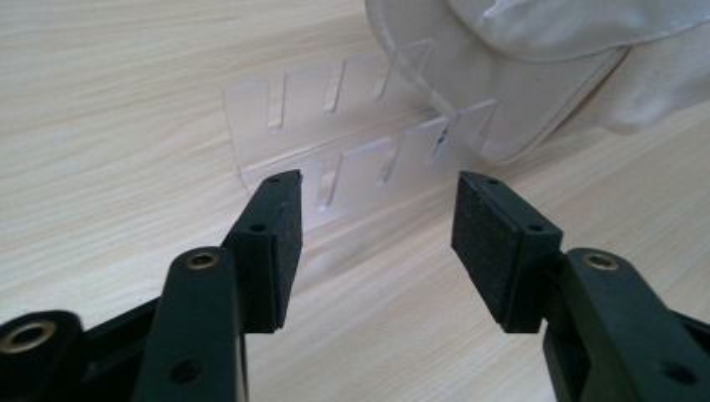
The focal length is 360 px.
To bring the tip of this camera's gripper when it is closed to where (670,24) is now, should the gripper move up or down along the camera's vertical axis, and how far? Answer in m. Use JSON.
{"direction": "up", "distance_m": 0.058}

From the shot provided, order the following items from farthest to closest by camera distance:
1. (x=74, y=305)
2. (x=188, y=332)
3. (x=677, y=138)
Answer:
(x=677, y=138)
(x=74, y=305)
(x=188, y=332)

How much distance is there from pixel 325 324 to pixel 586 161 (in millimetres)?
248

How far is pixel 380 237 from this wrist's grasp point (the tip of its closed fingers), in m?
0.120

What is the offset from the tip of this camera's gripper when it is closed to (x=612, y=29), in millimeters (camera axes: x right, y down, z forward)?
(83, -64, 19)

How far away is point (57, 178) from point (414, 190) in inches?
8.85

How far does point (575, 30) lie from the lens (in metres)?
0.151

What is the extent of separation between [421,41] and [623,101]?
140 millimetres

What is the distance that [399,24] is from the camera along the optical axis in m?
0.247

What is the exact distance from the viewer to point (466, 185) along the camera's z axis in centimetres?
10.4

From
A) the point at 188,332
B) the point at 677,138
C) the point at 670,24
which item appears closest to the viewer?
the point at 188,332

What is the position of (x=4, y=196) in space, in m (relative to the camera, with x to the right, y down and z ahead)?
(-0.203, -0.003, 0.209)

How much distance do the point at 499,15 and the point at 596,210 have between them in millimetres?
168

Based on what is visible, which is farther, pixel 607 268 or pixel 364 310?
pixel 364 310

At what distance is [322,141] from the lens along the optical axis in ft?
0.850

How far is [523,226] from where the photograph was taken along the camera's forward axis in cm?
7.9

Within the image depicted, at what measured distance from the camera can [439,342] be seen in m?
0.199

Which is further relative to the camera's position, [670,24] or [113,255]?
[113,255]

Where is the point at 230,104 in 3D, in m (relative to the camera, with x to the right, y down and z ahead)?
(-0.067, -0.052, 0.195)

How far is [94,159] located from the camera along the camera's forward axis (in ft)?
0.754

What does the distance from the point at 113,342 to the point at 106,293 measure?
15.2 cm

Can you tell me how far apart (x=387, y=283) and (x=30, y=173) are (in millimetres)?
226

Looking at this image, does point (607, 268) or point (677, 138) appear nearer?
point (607, 268)

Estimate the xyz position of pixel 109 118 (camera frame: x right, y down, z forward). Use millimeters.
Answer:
(-170, -58, 250)

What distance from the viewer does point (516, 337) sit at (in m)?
0.207

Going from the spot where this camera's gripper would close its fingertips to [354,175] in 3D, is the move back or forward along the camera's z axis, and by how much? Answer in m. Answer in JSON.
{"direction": "forward", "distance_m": 0.079}

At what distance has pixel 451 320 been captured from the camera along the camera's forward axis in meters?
0.207
